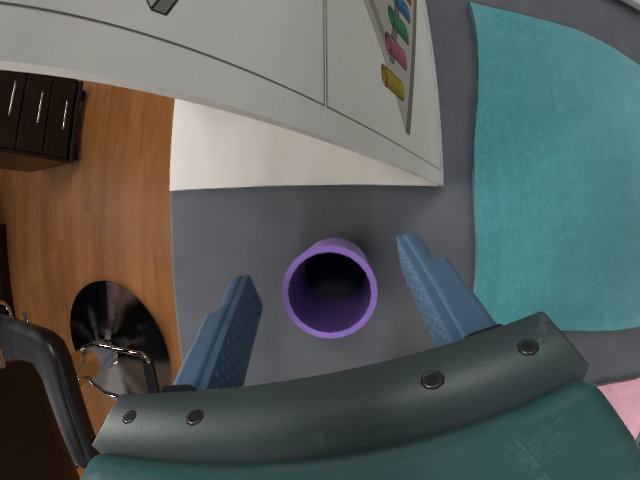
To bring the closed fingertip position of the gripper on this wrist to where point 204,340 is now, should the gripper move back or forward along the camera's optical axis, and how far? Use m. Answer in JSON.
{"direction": "back", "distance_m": 0.044}

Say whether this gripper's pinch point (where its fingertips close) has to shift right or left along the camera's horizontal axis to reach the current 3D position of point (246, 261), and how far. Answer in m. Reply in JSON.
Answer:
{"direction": "left", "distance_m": 0.054}

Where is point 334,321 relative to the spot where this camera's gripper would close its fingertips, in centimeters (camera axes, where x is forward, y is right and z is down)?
(1.7, 0.5, 2.8)

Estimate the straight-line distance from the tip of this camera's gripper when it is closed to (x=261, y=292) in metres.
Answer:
0.081

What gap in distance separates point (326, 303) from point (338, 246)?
0.222 feet

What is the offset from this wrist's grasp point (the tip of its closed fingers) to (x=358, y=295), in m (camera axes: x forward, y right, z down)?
(0.044, 0.021, 0.019)

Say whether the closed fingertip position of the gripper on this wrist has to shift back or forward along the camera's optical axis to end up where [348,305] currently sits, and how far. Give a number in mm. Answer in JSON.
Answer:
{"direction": "forward", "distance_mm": 41}

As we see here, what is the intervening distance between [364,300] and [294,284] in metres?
0.039

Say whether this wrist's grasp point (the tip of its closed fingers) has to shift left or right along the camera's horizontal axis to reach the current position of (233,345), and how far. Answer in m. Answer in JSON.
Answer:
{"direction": "left", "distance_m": 0.035}

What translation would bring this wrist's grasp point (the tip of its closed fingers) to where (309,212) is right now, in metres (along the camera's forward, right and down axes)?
(0.059, -0.010, -0.034)

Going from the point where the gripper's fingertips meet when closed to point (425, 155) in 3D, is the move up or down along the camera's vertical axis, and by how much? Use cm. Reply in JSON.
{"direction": "up", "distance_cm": 6.1}

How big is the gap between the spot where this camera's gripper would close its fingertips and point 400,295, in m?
0.080

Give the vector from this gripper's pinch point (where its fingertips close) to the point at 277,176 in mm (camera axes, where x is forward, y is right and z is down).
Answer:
(56, -31, -58)

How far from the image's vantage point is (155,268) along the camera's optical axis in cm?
105.6

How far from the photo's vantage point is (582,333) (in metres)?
0.197

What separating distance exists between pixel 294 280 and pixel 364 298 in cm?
4.0

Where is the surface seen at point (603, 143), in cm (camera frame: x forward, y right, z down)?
(18.1, 23.4, -8.0)

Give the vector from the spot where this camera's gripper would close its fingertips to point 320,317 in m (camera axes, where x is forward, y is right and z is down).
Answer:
(0.021, -0.003, 0.027)

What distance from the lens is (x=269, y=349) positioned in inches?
8.65

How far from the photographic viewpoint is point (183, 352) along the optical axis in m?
0.227
